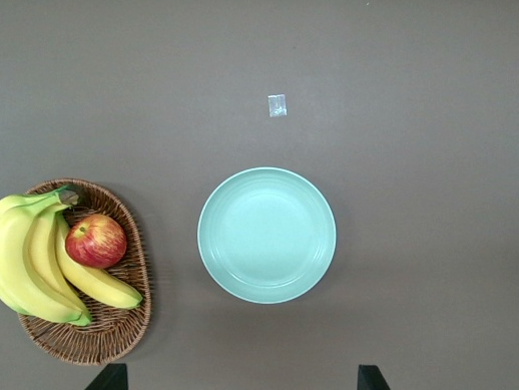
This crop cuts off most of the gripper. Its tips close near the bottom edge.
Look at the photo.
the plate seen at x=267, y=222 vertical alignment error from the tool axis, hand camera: Up 3.2 cm
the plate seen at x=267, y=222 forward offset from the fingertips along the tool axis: 41.2 cm
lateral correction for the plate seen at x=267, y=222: Right 0.7 cm
